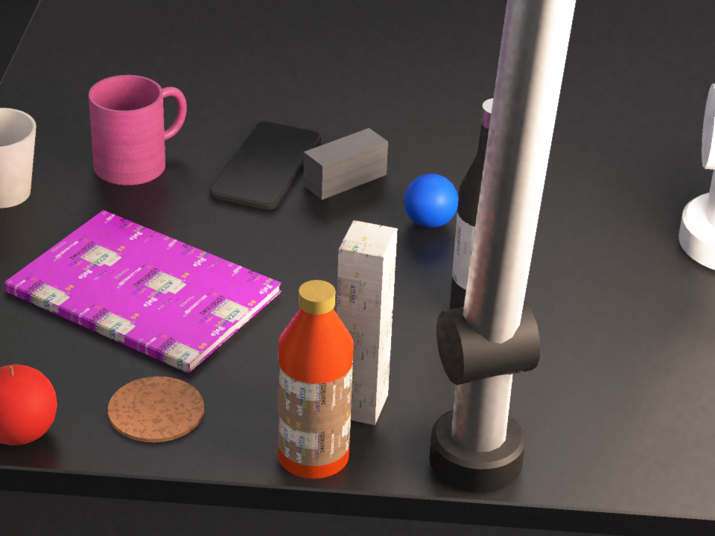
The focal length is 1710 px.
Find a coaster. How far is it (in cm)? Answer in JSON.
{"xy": [156, 409], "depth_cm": 154.6}
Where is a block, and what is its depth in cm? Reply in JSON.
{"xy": [345, 163], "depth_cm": 183.0}
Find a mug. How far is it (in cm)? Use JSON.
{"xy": [131, 128], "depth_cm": 180.7}
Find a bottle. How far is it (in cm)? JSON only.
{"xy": [314, 386], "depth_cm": 142.3}
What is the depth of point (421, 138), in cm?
194.5
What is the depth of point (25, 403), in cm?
146.9
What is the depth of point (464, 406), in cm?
144.6
